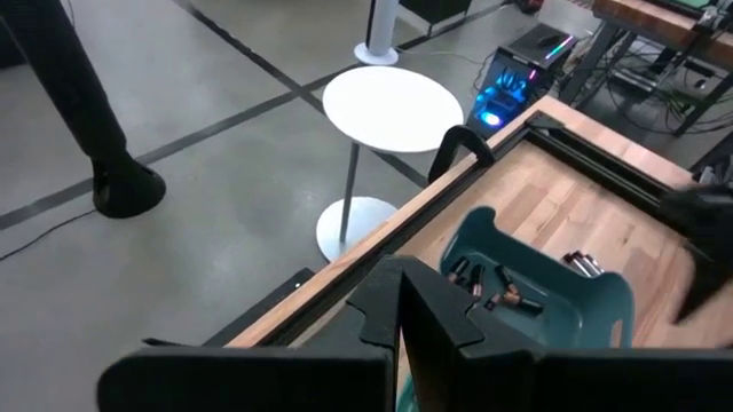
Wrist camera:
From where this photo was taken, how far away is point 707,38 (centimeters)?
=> 121.7
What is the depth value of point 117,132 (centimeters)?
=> 129.1
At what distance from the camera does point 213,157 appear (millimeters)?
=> 1745
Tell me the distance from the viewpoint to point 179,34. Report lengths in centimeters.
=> 238.9
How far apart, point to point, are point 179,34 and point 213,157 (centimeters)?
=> 120.7
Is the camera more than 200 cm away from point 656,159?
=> nope
